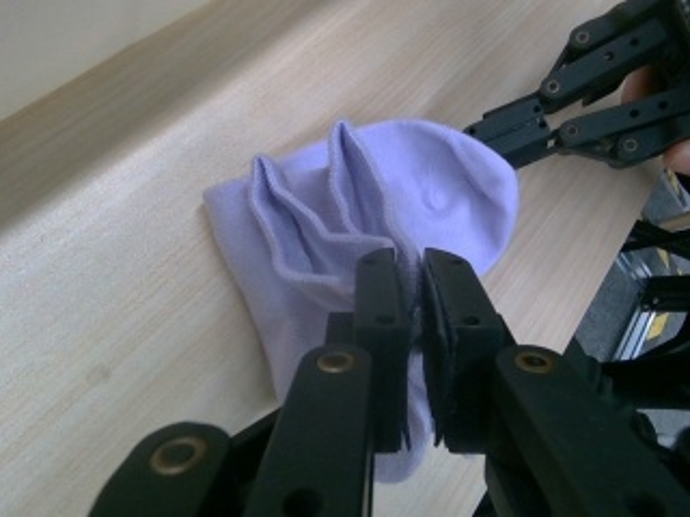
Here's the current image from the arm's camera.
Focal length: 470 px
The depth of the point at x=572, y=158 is 254 mm.
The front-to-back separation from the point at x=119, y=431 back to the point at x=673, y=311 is 1126 mm.
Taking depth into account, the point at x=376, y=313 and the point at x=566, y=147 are 138 mm apart.
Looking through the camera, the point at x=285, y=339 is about 151 mm away.
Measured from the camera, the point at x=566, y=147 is 181 mm away.
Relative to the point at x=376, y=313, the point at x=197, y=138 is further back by 79 mm.
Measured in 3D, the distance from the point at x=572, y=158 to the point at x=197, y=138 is 200 mm.
